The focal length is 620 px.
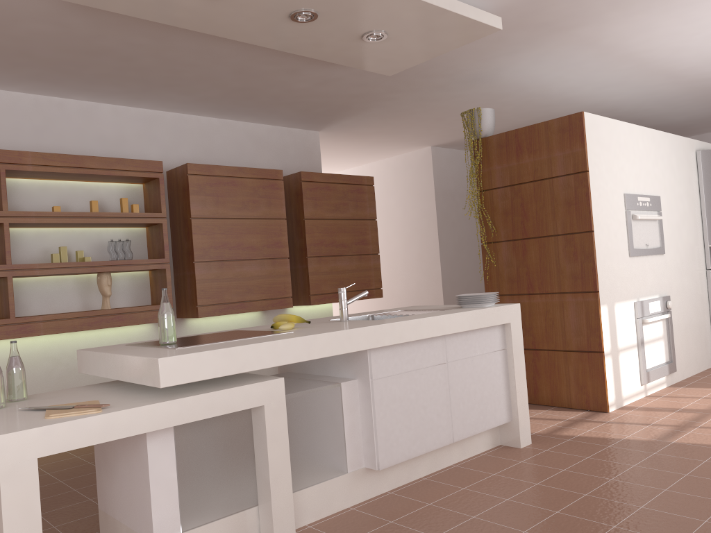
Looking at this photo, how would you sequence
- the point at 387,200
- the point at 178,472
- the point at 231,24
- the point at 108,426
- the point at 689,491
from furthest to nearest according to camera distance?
the point at 387,200 → the point at 231,24 → the point at 689,491 → the point at 178,472 → the point at 108,426

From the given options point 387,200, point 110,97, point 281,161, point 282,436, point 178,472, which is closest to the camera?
point 178,472

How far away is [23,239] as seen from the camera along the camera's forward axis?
4.22 m

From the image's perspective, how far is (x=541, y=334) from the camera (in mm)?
4380

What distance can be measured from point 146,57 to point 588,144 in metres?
2.92

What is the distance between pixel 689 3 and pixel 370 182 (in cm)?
311

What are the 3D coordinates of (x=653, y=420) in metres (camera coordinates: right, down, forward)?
(1.83, 0.95, 3.77)

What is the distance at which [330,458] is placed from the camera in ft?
8.81

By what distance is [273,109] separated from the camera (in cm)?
524

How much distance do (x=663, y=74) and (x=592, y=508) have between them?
13.1ft

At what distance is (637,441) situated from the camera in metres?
3.37

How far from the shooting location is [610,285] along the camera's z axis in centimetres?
418

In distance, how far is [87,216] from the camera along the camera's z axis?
422 cm

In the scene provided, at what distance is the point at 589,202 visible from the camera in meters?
4.08

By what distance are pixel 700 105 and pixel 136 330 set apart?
5833 millimetres

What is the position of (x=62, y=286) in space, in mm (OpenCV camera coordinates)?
(-2081, 145, 4367)

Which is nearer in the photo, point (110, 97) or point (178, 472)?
point (178, 472)

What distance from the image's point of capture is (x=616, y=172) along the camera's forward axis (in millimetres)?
4352

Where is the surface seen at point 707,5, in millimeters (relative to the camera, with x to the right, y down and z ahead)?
(2137, -1584, 3741)

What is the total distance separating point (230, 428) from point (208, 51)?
2497 millimetres

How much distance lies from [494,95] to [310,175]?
5.76 ft

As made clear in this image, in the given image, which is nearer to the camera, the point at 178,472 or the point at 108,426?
the point at 108,426

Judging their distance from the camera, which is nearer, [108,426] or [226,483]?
[108,426]
